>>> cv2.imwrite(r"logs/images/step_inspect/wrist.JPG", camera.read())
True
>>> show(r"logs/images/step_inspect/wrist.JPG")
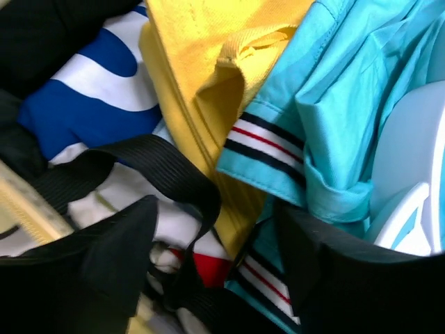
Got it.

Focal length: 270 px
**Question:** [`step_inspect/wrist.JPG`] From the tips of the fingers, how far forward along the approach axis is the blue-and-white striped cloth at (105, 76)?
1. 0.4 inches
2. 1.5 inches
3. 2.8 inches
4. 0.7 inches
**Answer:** 3

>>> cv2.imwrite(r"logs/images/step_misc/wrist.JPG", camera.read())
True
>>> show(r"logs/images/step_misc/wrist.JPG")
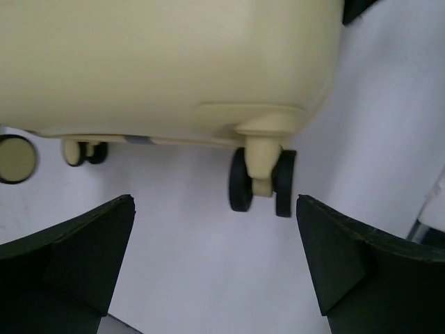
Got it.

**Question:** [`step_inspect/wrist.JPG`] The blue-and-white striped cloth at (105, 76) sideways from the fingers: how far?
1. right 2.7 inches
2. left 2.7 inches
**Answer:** 2

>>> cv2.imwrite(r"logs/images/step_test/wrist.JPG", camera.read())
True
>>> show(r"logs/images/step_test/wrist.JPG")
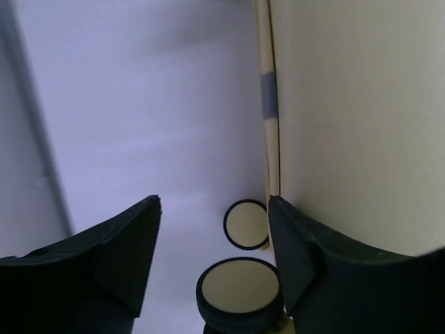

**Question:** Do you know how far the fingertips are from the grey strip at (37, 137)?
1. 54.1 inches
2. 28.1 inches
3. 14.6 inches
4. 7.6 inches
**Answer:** 3

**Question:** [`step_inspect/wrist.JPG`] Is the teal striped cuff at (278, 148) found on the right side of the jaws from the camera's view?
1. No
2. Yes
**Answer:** 2

